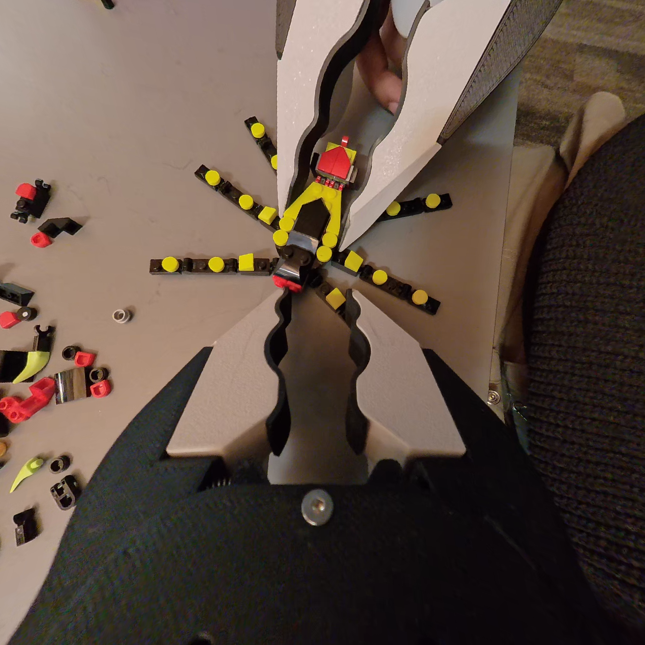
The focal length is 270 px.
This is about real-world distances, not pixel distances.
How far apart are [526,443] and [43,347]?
278 millimetres

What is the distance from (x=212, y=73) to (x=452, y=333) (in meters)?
0.228

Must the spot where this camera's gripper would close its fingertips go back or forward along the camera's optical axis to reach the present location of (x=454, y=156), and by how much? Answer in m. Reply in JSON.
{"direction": "forward", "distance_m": 0.020}

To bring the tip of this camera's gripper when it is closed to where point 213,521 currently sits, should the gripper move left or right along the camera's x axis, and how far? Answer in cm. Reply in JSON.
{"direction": "left", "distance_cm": 1.9}

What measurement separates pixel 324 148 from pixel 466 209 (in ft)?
0.315

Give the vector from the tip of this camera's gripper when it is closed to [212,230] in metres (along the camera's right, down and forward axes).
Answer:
(-0.066, -0.040, 0.008)

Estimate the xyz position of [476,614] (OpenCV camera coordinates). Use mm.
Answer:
(22, 42, 39)

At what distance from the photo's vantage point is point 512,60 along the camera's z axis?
0.091 meters

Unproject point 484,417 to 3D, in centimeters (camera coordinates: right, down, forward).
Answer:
(4.3, 2.5, 7.2)

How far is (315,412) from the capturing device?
14.4 cm

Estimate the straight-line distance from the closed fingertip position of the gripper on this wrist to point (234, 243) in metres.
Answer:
0.061

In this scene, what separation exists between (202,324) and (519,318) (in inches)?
7.67

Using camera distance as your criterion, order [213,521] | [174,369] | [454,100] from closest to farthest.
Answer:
[213,521] → [454,100] → [174,369]

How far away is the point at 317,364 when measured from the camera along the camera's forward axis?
0.148 meters

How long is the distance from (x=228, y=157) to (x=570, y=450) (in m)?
0.239

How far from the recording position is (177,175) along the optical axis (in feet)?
0.546

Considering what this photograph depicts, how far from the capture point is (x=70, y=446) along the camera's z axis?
0.452 ft

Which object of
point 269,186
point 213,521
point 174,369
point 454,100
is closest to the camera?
point 213,521

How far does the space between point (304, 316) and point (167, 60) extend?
198 millimetres

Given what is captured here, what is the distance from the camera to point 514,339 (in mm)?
179

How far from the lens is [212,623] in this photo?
0.038m

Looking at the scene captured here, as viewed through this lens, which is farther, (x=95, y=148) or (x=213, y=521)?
(x=95, y=148)

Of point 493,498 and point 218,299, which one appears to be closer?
point 493,498

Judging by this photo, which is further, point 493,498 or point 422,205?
point 422,205

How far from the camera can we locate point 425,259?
0.525 ft

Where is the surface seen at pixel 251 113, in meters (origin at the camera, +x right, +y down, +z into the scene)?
(-0.046, -0.136, 0.175)

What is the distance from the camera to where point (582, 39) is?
3.559ft
